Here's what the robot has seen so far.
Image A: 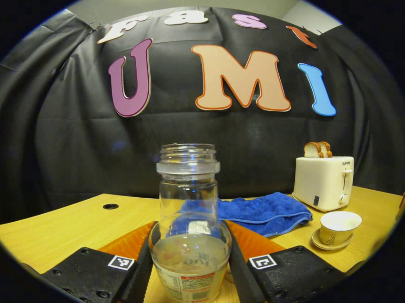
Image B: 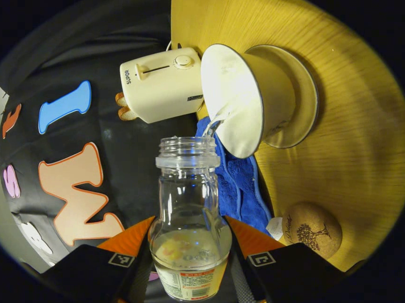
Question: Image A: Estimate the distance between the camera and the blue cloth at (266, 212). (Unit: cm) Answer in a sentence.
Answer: I'd estimate 28.4 cm.

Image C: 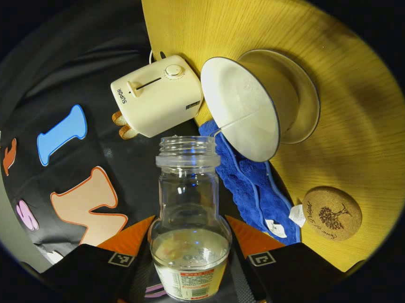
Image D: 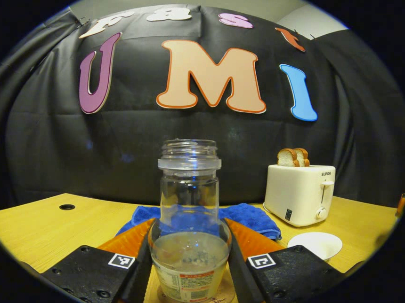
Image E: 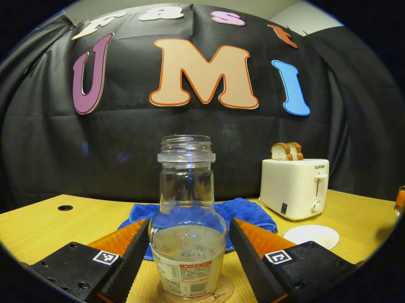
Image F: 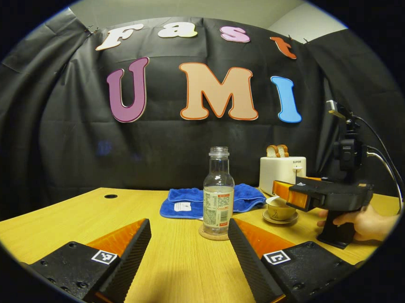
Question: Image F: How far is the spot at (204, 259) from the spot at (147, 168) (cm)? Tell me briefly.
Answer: Around 45.2 cm.

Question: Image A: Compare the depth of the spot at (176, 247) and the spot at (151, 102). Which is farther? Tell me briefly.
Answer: Looks like the spot at (151, 102).

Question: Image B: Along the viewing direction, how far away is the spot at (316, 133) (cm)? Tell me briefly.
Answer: 9.7 cm or so.

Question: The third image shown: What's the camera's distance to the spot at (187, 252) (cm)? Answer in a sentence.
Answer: The spot at (187, 252) sits about 7.2 cm away.

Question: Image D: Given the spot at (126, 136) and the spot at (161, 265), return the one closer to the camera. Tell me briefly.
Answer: The spot at (161, 265), I think.

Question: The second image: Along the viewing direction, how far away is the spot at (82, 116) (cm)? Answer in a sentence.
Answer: It's 35.9 cm away.

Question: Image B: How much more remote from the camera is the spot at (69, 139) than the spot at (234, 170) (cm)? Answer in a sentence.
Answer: It's 14.5 cm farther away.

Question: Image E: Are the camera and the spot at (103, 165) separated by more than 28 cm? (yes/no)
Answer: Yes.

